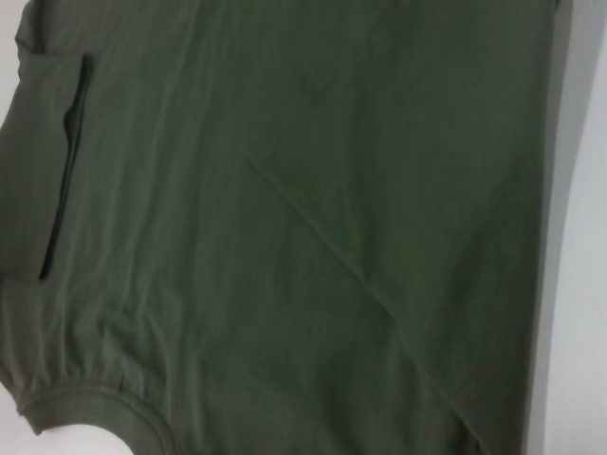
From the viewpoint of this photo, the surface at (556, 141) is 0.224 m away.
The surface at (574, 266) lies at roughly 0.210 m from the camera.
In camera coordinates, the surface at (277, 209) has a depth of 0.307 m.
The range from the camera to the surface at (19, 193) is 0.488 m.
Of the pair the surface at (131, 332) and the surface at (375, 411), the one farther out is the surface at (131, 332).
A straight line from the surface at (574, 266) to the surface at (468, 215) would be 0.045 m long.
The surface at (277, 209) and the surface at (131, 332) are 0.129 m apart.
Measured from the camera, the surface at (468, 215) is 0.238 m away.
